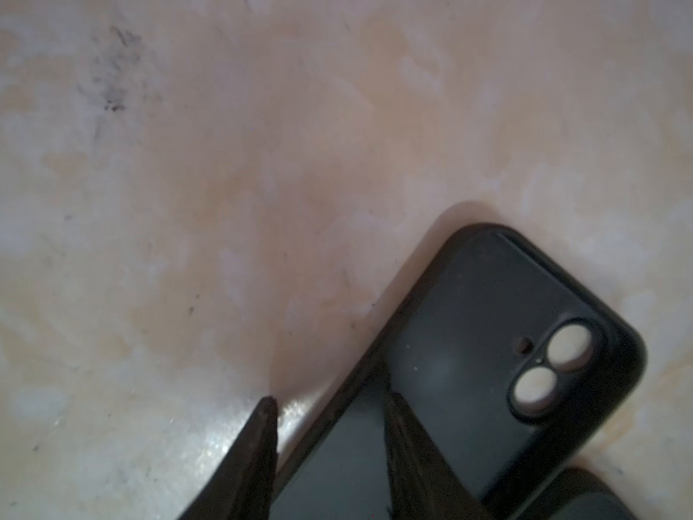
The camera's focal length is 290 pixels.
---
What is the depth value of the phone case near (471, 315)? ~97 mm.
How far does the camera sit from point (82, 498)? ~99 mm.
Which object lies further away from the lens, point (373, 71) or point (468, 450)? Point (468, 450).
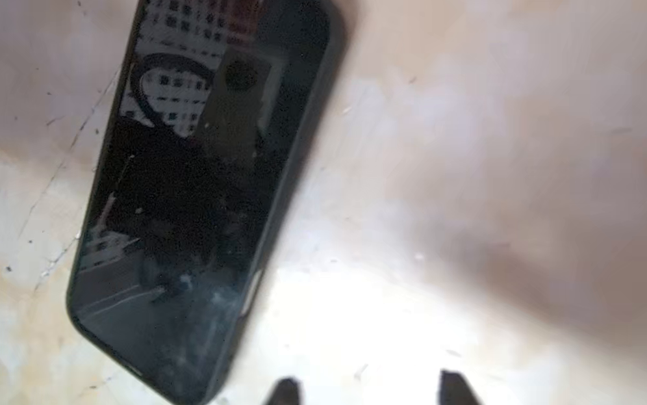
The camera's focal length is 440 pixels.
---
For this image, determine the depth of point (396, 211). ~141 mm.
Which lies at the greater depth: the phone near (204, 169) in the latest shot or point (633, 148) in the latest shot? The phone near (204, 169) in the latest shot.
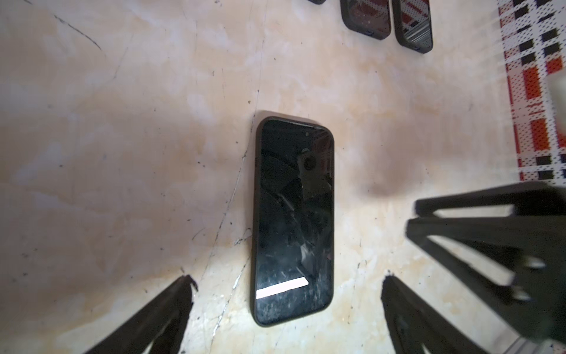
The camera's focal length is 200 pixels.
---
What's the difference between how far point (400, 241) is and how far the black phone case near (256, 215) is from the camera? ~81 mm.
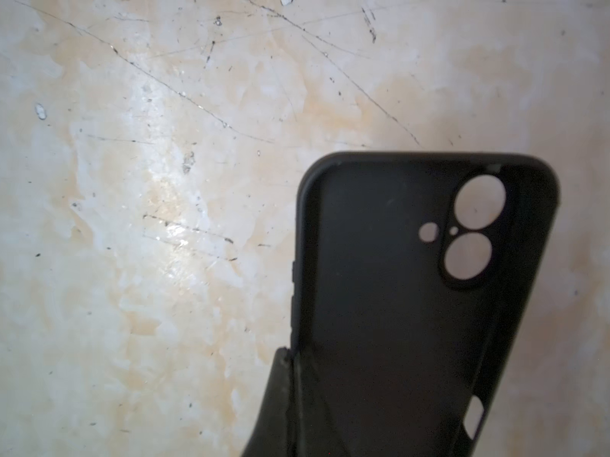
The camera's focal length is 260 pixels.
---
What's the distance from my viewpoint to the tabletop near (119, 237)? ~145 mm.
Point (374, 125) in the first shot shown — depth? ~85 mm.
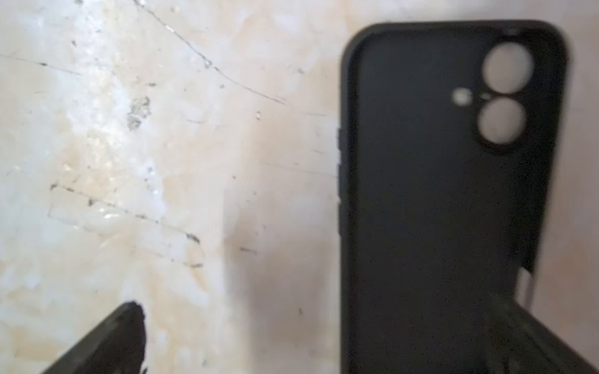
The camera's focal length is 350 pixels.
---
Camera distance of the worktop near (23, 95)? ~114 mm.
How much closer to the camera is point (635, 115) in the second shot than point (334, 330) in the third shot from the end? 74 mm.
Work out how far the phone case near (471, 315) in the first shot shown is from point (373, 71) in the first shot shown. ~76 mm.
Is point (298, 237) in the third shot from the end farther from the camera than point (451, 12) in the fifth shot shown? Yes.
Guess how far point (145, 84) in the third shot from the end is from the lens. ~131 mm.
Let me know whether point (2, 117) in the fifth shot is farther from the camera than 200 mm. No.
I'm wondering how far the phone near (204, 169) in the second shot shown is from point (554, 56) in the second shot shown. ~118 mm.
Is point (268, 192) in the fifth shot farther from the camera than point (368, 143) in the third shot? No.
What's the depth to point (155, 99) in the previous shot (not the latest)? ~133 mm.
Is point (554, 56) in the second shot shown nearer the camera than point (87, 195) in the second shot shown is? Yes.
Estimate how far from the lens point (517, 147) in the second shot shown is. ~123 mm.
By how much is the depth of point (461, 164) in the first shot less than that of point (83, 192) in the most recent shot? 37 mm.
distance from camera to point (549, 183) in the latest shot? ~130 mm.
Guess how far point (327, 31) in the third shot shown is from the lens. ~210 mm.
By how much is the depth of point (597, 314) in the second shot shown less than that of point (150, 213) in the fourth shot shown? 22 mm.
